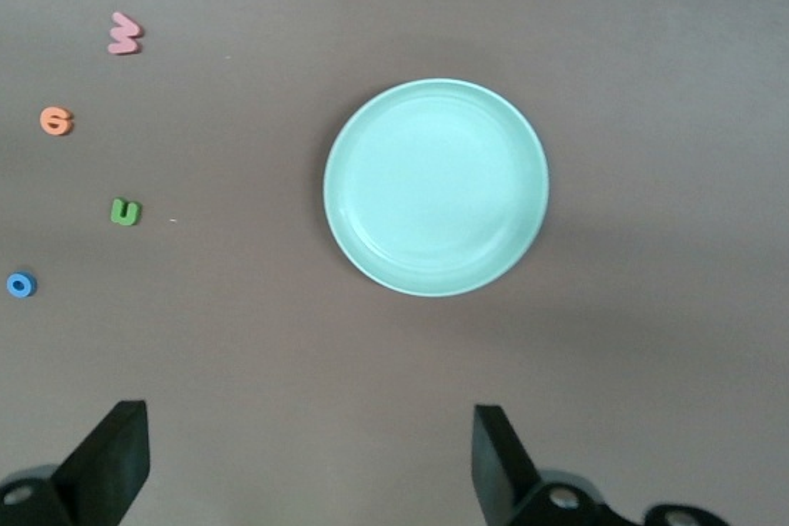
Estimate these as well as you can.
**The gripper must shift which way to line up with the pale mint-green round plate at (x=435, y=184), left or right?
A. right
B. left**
A

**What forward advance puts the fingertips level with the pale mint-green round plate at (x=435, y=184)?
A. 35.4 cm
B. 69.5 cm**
A

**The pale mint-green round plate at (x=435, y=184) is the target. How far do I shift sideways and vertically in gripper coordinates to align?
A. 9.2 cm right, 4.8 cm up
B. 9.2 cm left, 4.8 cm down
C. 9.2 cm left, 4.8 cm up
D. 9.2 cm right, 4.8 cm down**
A

